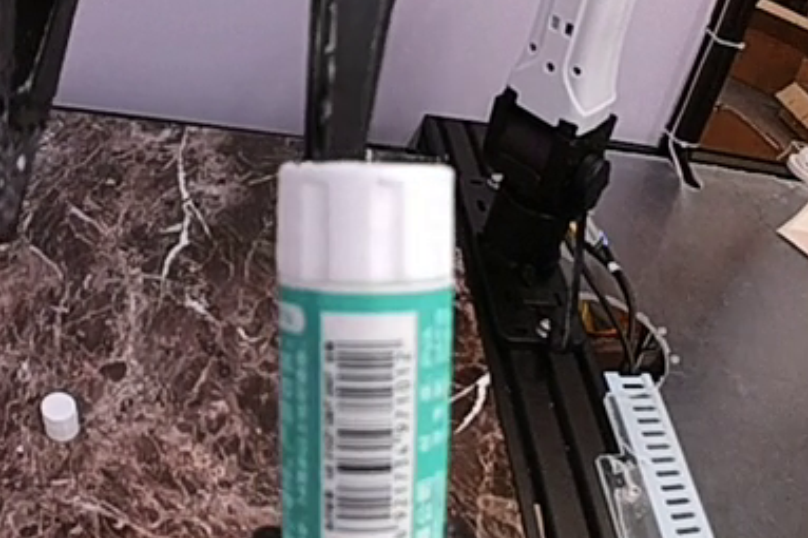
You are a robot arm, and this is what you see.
The true width of the small white cap located at x=359, y=222 is 12 millimeters.
The real-world length of the small white cap located at x=359, y=222 comes to approximately 18 millimeters.
